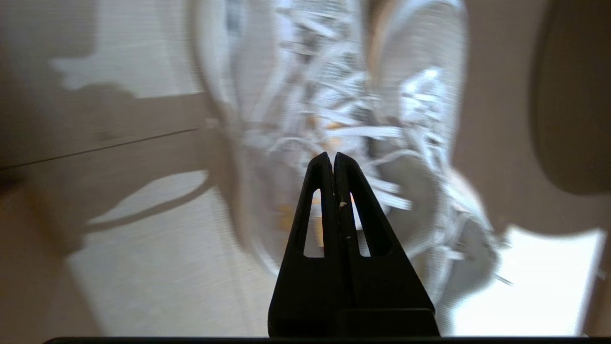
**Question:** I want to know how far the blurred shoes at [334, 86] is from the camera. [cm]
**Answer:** 23.4

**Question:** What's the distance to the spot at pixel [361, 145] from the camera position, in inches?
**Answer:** 9.6

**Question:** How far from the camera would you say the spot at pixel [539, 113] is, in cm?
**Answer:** 33.9

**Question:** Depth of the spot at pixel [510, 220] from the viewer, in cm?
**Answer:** 36.6

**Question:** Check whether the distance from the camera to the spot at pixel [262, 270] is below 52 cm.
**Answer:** Yes

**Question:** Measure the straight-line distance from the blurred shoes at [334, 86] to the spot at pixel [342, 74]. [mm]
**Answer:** 11

